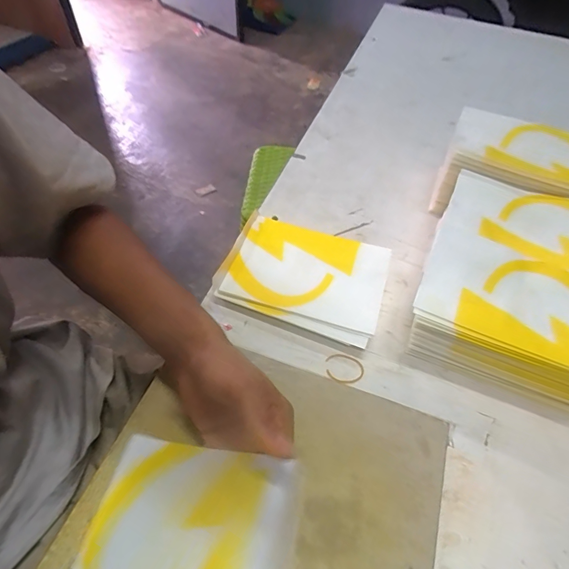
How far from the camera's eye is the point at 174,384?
1.166 feet

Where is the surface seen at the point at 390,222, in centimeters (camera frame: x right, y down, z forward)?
(14.7, -8.4, 52.4)

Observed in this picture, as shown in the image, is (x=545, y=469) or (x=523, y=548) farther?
(x=545, y=469)

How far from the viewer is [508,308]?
353 millimetres

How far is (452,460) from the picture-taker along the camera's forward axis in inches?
13.15

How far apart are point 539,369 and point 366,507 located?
0.197m

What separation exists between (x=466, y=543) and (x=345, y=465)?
0.367ft

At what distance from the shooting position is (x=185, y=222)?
4.996ft

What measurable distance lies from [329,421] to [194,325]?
155mm

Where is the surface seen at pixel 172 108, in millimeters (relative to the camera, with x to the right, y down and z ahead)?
(-583, -911, 2030)

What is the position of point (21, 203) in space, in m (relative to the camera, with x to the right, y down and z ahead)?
(-0.215, -0.066, 0.316)

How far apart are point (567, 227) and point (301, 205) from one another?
318 millimetres

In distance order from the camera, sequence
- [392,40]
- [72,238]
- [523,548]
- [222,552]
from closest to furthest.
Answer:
[222,552] → [523,548] → [72,238] → [392,40]

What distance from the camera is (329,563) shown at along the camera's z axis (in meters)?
0.280

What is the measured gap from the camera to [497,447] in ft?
1.127

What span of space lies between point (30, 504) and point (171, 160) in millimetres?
1583

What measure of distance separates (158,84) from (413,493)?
7.865 feet

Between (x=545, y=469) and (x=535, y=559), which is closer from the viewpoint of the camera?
(x=535, y=559)

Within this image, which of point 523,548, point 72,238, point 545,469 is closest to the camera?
point 523,548

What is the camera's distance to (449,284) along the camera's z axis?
0.364 metres

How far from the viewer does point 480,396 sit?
14.64 inches

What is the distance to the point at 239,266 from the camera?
435 mm

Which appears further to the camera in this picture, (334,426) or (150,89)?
(150,89)
